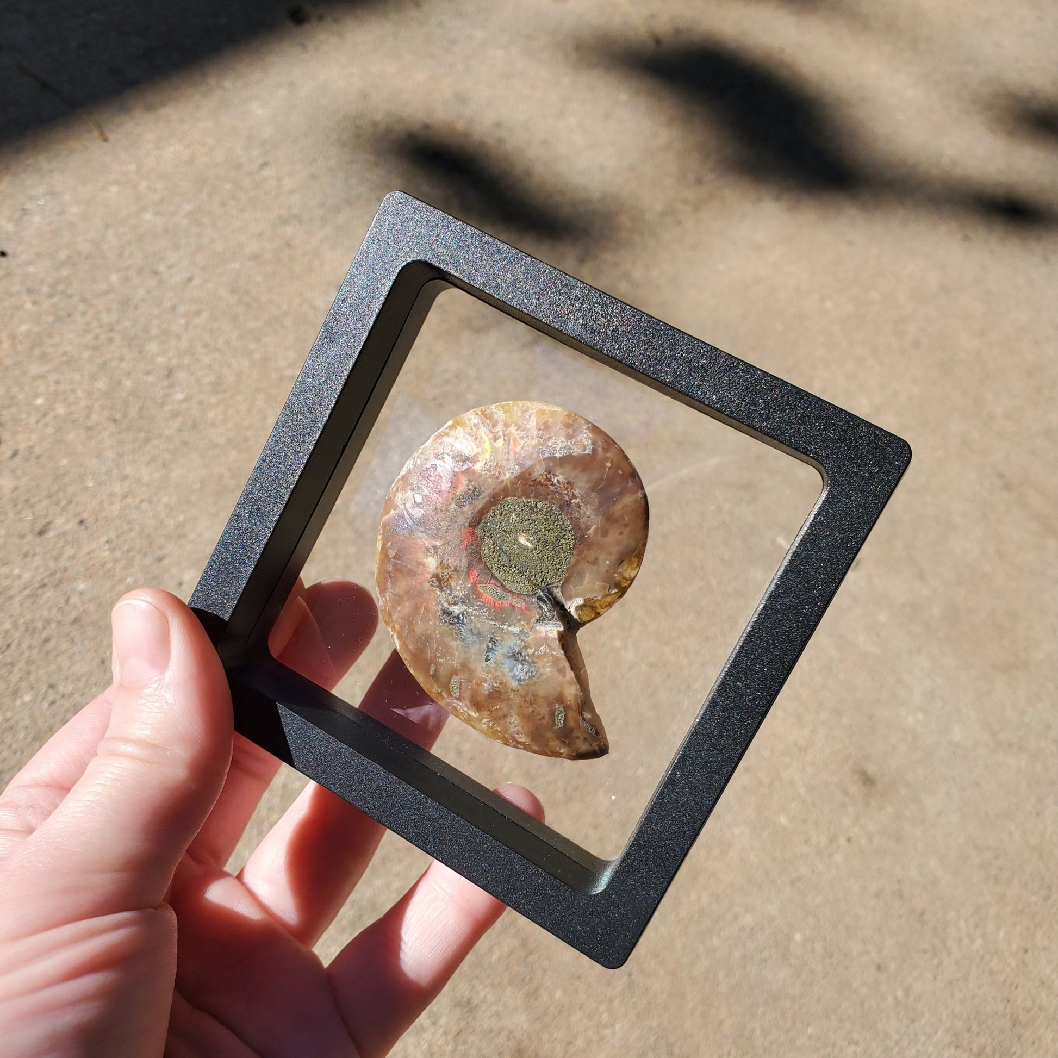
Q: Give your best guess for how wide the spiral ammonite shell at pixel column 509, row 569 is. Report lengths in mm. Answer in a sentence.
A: The true width of the spiral ammonite shell at pixel column 509, row 569 is 44 mm.
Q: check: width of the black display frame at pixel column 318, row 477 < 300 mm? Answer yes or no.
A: yes
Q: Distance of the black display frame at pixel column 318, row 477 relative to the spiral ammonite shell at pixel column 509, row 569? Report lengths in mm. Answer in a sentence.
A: Between the spiral ammonite shell at pixel column 509, row 569 and the black display frame at pixel column 318, row 477, the distance is 38 mm.
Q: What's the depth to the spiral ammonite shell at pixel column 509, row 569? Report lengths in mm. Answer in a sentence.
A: From where the picture was taken, the spiral ammonite shell at pixel column 509, row 569 is about 236 mm away.
